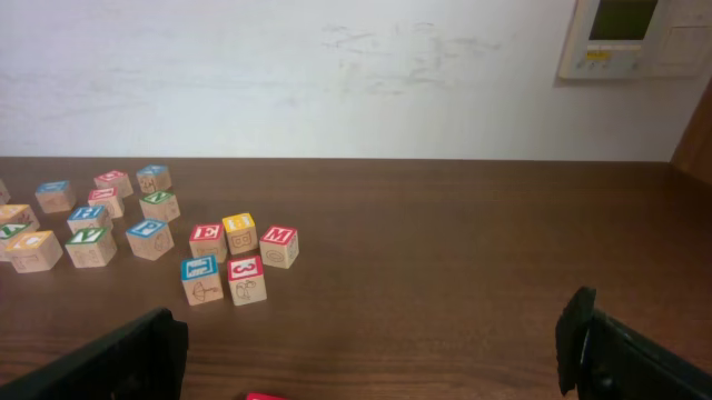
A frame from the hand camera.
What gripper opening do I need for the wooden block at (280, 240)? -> about 37 millimeters
